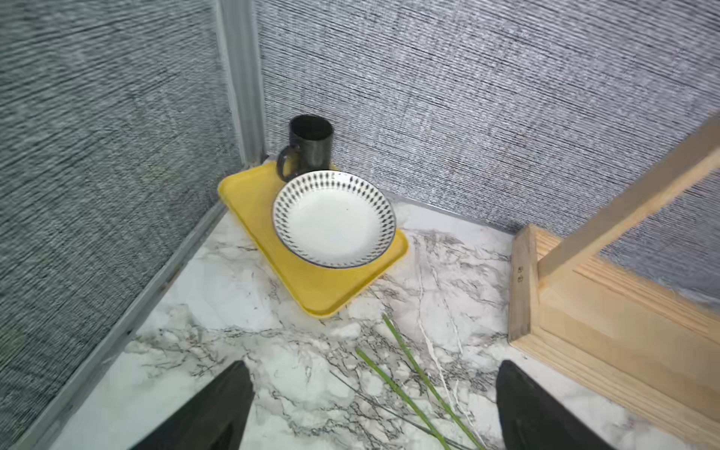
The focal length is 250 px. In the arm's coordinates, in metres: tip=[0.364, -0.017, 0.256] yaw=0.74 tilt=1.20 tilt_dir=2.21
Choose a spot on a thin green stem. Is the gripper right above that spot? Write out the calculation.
Thin green stem: at (383, 375)
Spot straight below the gripper: (316, 430)
Error right in the picture ≈ 0.076 m
Error up in the picture ≈ 0.052 m
Picture right, in the arm's axes = (cos(yaw), sin(yaw)) = (cos(0.74), sin(0.74)) = (0.738, 0.674)
Picture up, in the arm's axes = (-sin(yaw), cos(yaw)) = (-0.674, 0.738)
Move = error right × picture right + error up × picture up = 0.076 × (0.738, 0.674) + 0.052 × (-0.674, 0.738) = (0.021, 0.090) m
Target = tip + move = (0.364, -0.017) + (0.021, 0.090) = (0.385, 0.073) m
Distance to move = √(0.021² + 0.090²) = 0.092 m
Lined up (within 0.02 m)? 0.092 ≥ 0.02, so no
